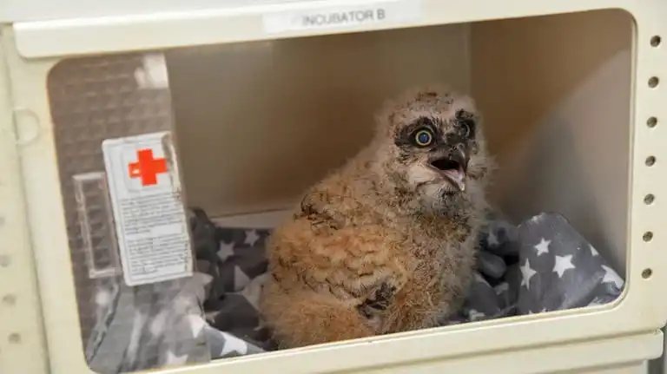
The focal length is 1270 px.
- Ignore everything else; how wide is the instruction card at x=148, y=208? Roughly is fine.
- Looks like 0.06 m.
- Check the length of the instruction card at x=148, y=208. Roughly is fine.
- Maybe 0.12 m.
